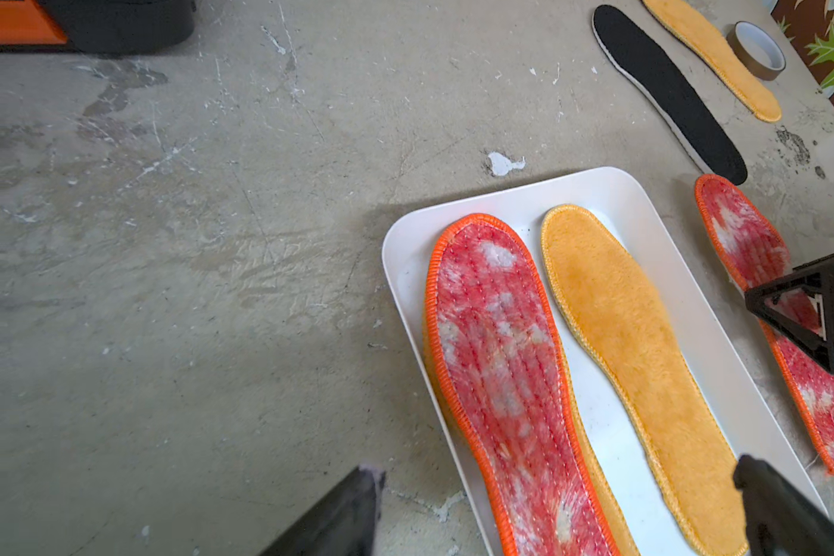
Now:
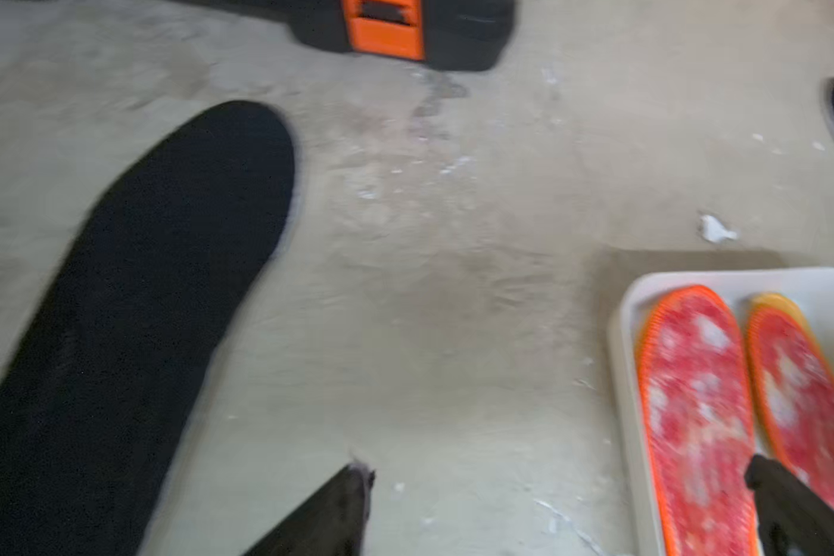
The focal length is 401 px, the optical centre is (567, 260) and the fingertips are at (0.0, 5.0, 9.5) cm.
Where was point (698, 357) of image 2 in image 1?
[488, 281]
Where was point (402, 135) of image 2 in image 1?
[72, 140]
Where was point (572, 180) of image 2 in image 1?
[327, 148]
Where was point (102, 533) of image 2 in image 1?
out of view
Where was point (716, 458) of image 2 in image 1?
[523, 368]
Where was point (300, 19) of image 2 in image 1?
out of view
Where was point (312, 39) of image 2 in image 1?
out of view
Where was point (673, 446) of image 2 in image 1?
[474, 371]
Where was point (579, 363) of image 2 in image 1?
[368, 328]
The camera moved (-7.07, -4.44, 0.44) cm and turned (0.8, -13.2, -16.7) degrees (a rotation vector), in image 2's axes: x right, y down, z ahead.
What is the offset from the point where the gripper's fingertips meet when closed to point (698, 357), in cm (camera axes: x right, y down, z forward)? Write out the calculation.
Match in image 1: (488, 281)
Lens distortion: small
With the camera's turn undone = (488, 281) rotated by (-0.8, 13.2, 16.7) degrees = (577, 276)
Disparity in x = 577 − 698 = -121 px
Pixels from centre = 577 − 567 = 10 px
Depth = (focal length × move right − pixels from centre × move ahead) ÷ disparity = (401 × (-7.07) − 10 × 0.44) ÷ (-121) = (-2835.07 − 4.4) ÷ (-121) = -2839.47 ÷ (-121) = 23.5 cm
Right of the camera ≈ 7.7 cm
Down from the camera ≈ 5.4 cm
Offset = (right, down, depth) − fingertips = (7.7, 5.4, 23.5) − (0.0, 5.0, 9.5) = (7.7, 0.4, 14.0) cm
Would closing now pinch that exact spot? no
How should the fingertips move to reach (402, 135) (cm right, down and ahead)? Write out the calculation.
Match in image 1: (72, 140)
Lens distortion: small
With the camera's turn undone = (72, 140) rotated by (-0.8, 13.2, 16.7) degrees = (297, 71)
Disparity in x = 297 − 402 = -105 px
Pixels from centre = 297 − 567 = -270 px
Depth = (focal length × move right − pixels from centre × move ahead) ÷ disparity = (401 × (-7.07) − (-270) × 0.44) ÷ (-105) = (-2835.07 − (-118.8)) ÷ (-105) = -2716.27 ÷ (-105) = 25.9 cm
Right of the camera ≈ -10.7 cm
Down from the camera ≈ -7.6 cm
Offset = (right, down, depth) − fingertips = (-10.7, -7.6, 25.9) − (0.0, 5.0, 9.5) = (-10.7, -12.6, 16.4) cm
Would closing now pinch that exact spot? no
